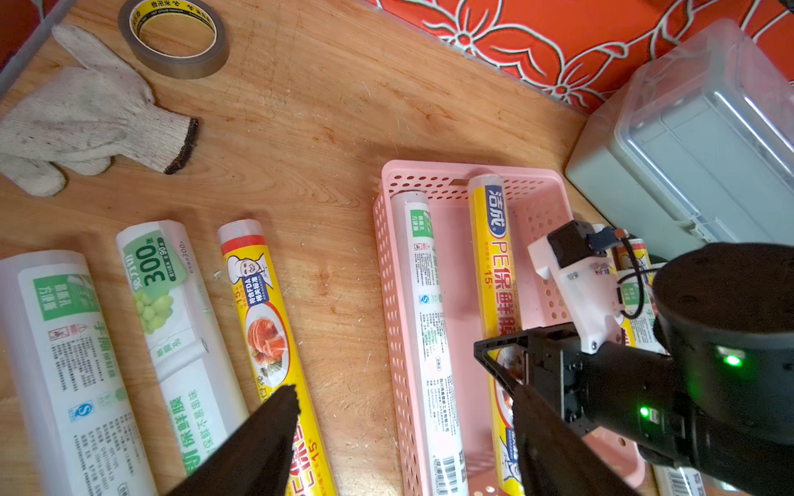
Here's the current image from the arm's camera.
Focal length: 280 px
Prompt: how much do we shift the wrist sideways to center the fingers on the shallow pink perforated plastic basket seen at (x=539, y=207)
In mm, please. Just the number. Use signs: + is right.
Response: +199

Prompt: Tool tip moves 750 millimeters along its heading. Still short of the shallow pink perforated plastic basket afterwards?
Response: no

